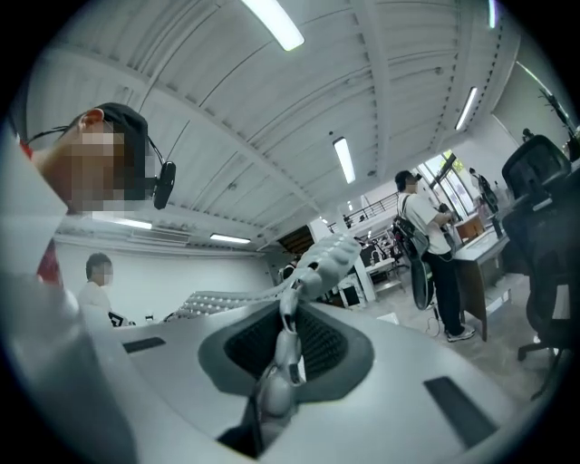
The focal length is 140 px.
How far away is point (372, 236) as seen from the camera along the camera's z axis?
3346mm

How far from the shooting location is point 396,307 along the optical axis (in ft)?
6.75

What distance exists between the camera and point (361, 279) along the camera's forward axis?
3.29 m

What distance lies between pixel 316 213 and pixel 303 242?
42.06 inches

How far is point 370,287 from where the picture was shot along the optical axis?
10.333 feet

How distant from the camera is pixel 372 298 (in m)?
3.06

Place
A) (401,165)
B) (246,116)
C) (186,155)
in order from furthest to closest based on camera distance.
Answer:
(401,165) > (186,155) > (246,116)

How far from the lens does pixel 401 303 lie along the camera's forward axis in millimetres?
2119

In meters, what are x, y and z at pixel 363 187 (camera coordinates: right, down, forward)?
(1.938, -1.255, 3.364)

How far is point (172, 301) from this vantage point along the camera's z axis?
248.6 centimetres

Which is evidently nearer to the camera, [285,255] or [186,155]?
[186,155]

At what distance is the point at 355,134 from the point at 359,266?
3.08 m

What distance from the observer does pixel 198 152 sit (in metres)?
1.96

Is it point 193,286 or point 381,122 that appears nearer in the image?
point 381,122

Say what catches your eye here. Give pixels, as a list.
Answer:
- mat (317, 257)
- person (426, 236)

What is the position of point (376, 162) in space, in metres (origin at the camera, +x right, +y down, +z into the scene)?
(2.071, -1.742, 2.841)

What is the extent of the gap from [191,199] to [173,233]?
1.39 meters

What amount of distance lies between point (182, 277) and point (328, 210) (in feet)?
14.41
